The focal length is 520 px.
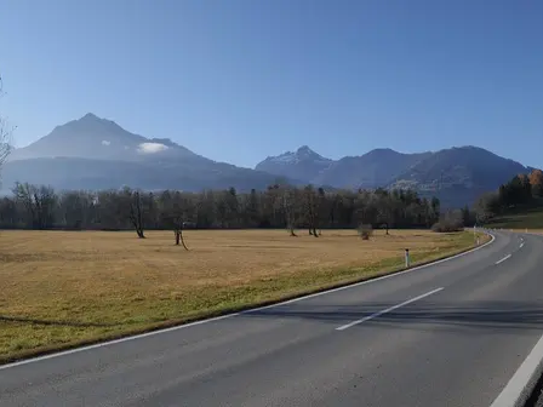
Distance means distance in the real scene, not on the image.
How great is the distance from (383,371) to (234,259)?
36.5m

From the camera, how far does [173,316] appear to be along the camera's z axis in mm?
12292

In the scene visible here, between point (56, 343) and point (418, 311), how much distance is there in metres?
7.69

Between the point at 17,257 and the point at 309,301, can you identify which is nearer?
the point at 309,301

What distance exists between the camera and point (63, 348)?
876 centimetres

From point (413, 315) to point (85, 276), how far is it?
23921mm

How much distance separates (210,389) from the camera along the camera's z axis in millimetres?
6283

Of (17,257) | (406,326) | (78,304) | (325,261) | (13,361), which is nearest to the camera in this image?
(13,361)

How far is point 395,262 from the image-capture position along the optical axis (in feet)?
104

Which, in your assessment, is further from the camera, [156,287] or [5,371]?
[156,287]

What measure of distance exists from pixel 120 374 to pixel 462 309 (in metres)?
8.36

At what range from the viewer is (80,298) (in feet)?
67.8

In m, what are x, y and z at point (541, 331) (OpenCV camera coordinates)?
(4.87, 2.32, 9.73)

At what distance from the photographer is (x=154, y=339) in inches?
365

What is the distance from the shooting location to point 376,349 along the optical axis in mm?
8388

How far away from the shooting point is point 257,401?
585cm

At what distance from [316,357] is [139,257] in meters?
42.4

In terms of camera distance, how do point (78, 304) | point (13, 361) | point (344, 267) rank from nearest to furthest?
point (13, 361)
point (78, 304)
point (344, 267)

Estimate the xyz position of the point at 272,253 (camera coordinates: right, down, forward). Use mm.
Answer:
(37, 4966, 51657)

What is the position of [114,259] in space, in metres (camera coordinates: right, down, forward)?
(-13.83, 4.97, 45.50)

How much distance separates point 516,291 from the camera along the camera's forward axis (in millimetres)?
15473

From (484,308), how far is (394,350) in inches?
201
